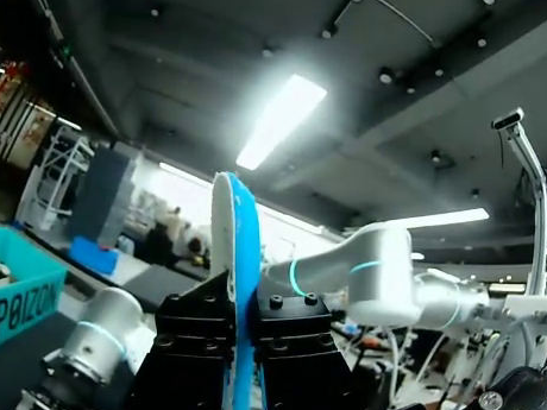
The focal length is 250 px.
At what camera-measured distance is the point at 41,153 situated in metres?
2.883

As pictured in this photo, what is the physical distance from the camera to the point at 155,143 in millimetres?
5050

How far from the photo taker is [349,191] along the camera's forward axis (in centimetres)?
498.6

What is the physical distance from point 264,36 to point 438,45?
172.0 cm

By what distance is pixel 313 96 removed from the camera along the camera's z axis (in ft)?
5.904

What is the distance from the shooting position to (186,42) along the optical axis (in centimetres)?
241.5

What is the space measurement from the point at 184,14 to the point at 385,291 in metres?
2.932

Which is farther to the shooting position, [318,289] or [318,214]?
[318,214]

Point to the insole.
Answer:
[238, 285]

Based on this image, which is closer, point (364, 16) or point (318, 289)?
point (318, 289)

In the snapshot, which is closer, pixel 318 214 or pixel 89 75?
pixel 89 75

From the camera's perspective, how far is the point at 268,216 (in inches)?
220.50

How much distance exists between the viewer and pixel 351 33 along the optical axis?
1826 millimetres

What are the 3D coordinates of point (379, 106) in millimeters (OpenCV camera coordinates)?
(1262, -1099, 2572)

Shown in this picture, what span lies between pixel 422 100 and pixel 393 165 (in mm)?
1493

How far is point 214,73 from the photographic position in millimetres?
2831

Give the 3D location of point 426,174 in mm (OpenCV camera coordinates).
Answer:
(2474, -435, 3495)

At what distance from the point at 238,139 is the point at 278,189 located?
4.882 ft
